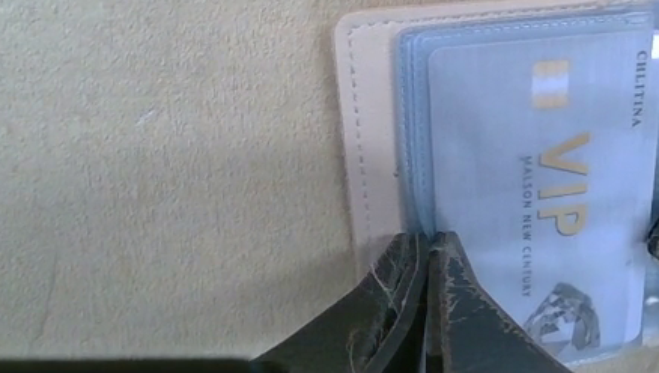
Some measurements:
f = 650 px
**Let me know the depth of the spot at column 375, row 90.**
14.4 cm.

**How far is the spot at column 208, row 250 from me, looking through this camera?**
15.4 cm.

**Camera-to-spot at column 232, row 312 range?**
16.0 cm.

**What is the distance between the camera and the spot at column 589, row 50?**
14.3 cm.

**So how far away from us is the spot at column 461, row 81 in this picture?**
14.4 cm.

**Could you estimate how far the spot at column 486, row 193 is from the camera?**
15.3 cm.

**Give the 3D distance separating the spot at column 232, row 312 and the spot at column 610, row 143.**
9.9 cm.

